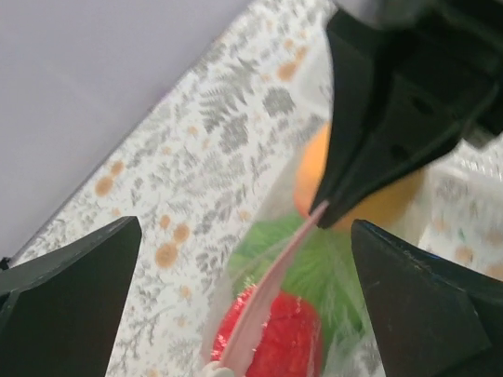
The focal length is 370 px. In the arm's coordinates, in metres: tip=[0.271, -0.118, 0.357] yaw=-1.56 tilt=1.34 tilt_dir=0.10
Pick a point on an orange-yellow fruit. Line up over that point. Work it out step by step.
Orange-yellow fruit: at (383, 207)
Spot straight below the gripper: (292, 267)
Offset right in the image ≈ 0.056 m
Offset up in the image ≈ 0.030 m
Image right, in the arm's axes = (cos(yaw), sin(yaw)) = (cos(-1.56), sin(-1.56)) = (0.011, -1.000)
Image up, in the arm's axes = (-sin(yaw), cos(yaw)) = (1.000, 0.011)
Move = offset right * image right + offset up * image up = 0.056 * (0.011, -1.000) + 0.030 * (1.000, 0.011) = (0.031, -0.056) m
Goal = tip + move = (0.271, -0.118) + (0.031, -0.056) = (0.302, -0.174) m
Length of the move = sqrt(0.031^2 + (-0.056)^2) = 0.064 m
Lined up to begin with (within 0.02 m)? 0.064 >= 0.02, so no
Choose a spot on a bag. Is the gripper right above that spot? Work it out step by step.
Bag: at (305, 327)
Spot straight below the gripper: (292, 267)
Offset right in the image ≈ 0.005 m
Offset up in the image ≈ -0.033 m
Image right, in the arm's axes = (cos(yaw), sin(yaw)) = (cos(-1.56), sin(-1.56)) = (0.011, -1.000)
Image up, in the arm's axes = (-sin(yaw), cos(yaw)) = (1.000, 0.011)
Move = offset right * image right + offset up * image up = 0.005 * (0.011, -1.000) + (-0.033) * (1.000, 0.011) = (-0.033, -0.005) m
Goal = tip + move = (0.271, -0.118) + (-0.033, -0.005) = (0.238, -0.123) m
Length of the move = sqrt((-0.033)^2 + (-0.005)^2) = 0.033 m
Lined up (within 0.02 m)? 0.033 >= 0.02, so no
